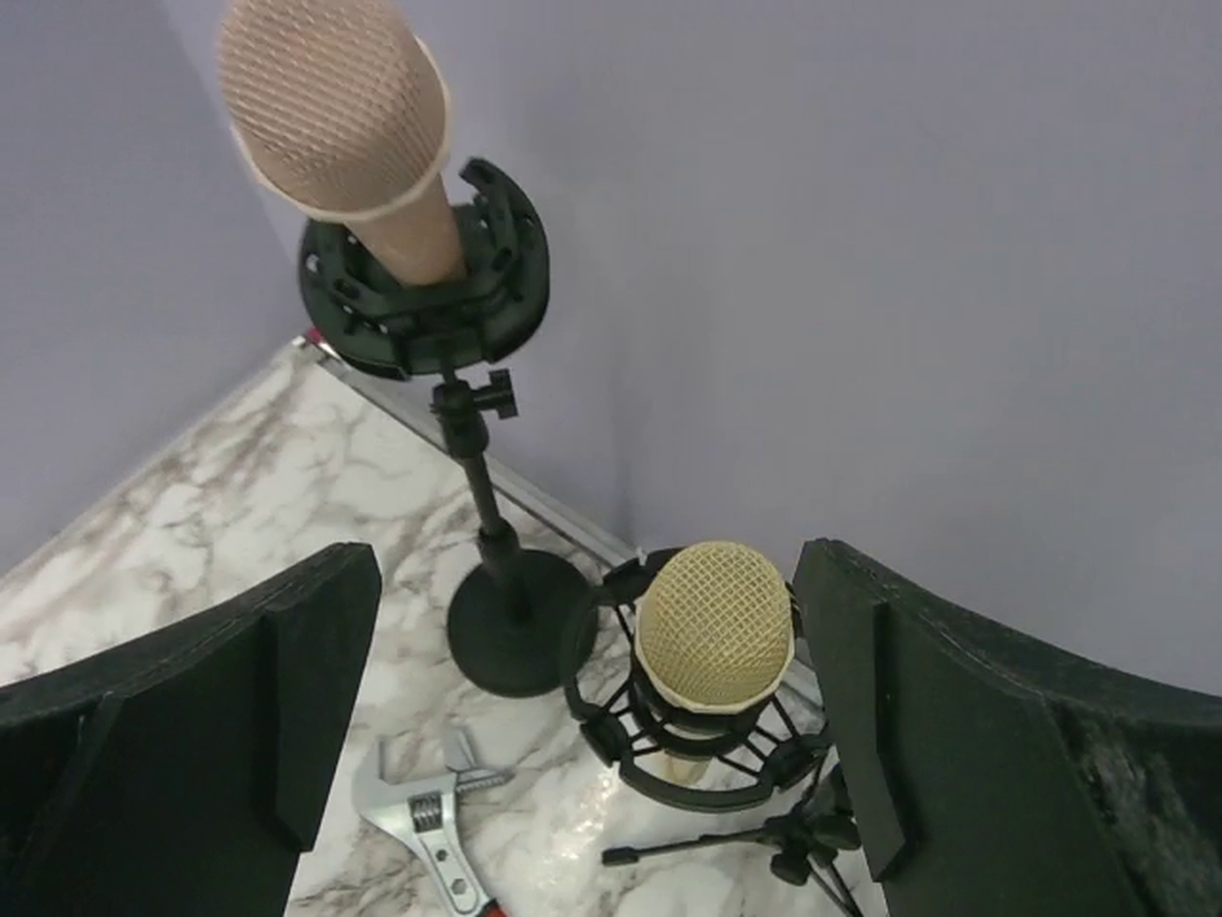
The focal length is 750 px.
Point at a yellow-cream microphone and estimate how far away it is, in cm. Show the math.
Pixel: (715, 621)
Opposite edges: (714, 543), (714, 713)
Span in the image = 713 - 543 = 170 px
True span ~ 5.0 cm
Depth = focal length * true span / span in the image = 750 * 5.0 / 170 = 22.1 cm
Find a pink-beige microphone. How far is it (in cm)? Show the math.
Pixel: (335, 96)
Opposite edges: (244, 151), (447, 131)
Span in the image = sqrt((447 - 244)**2 + (151 - 131)**2) = 204 px
True span ~ 4.4 cm
Depth = focal length * true span / span in the image = 750 * 4.4 / 204 = 16.2 cm
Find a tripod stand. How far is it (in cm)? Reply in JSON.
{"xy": [787, 837], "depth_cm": 42.2}
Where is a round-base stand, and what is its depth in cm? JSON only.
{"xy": [501, 631], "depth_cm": 53.0}
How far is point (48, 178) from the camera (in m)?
0.469
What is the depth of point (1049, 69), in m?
0.207
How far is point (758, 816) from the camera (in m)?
0.480
